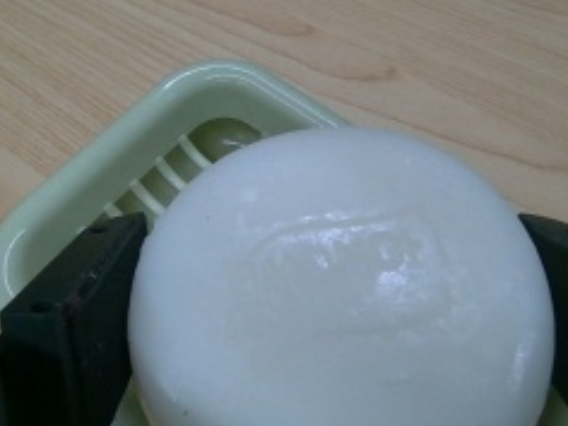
Depth to the surface at (208, 323), please.
72 millimeters.

which one closer to camera, the surface at (63, 203) or the surface at (258, 244)?
The surface at (258, 244).

Distance of the surface at (282, 369) from the lens?
68 millimeters.

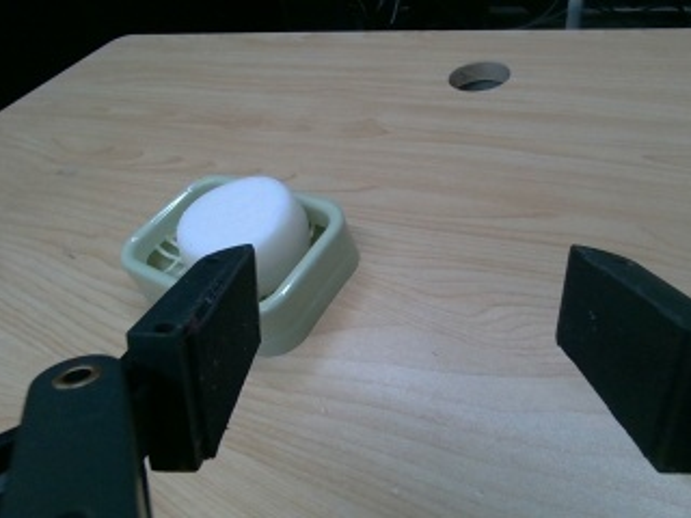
Depth to the surface at (335, 462), please.
196 millimeters.

which one closer to camera, the surface at (579, 139) or the surface at (210, 74)?
The surface at (579, 139).

Distance of the surface at (493, 223) from the lens?
265 millimeters.

